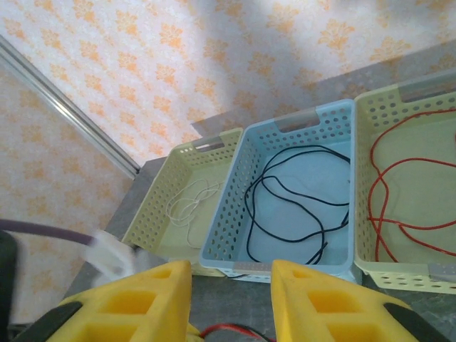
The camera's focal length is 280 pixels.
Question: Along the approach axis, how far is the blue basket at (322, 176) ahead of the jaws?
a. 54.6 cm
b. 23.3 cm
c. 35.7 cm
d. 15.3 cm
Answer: c. 35.7 cm

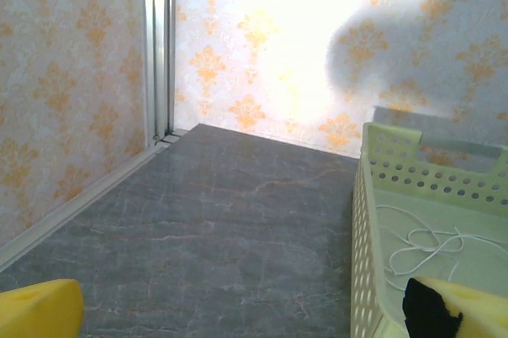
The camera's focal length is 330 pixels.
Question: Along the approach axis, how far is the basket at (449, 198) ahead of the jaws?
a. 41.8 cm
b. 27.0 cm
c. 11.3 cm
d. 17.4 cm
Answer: b. 27.0 cm

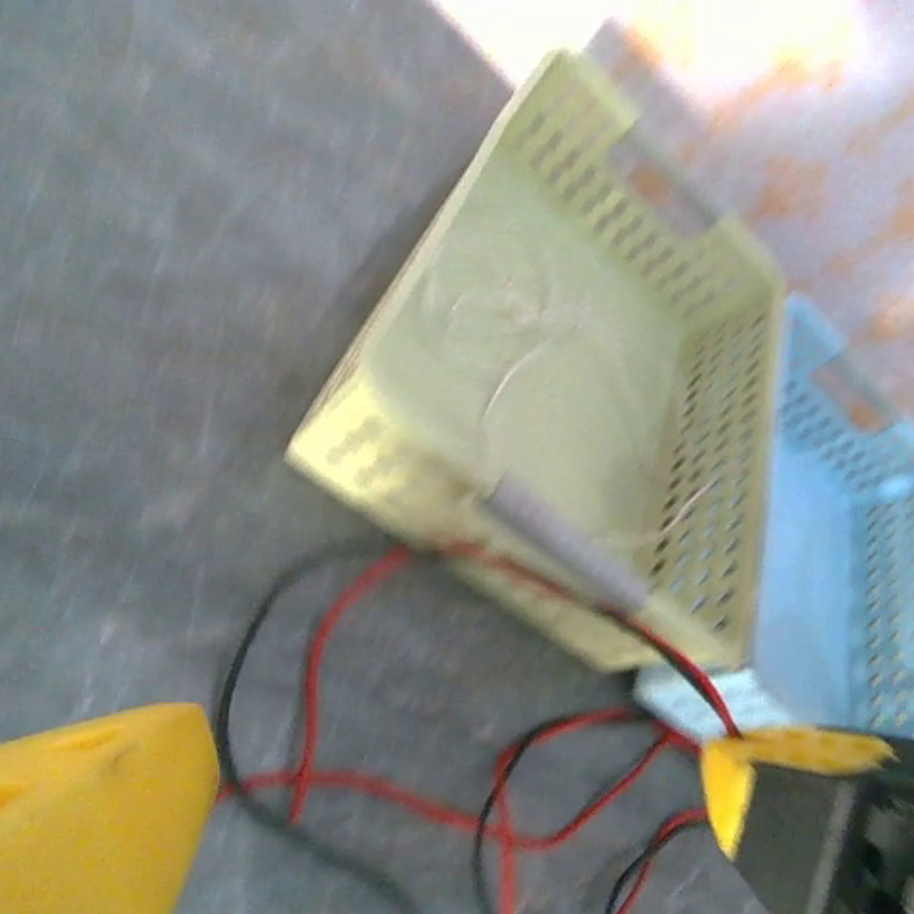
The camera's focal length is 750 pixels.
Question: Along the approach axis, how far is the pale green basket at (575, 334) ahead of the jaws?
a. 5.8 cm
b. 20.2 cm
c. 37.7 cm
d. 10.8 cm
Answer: c. 37.7 cm

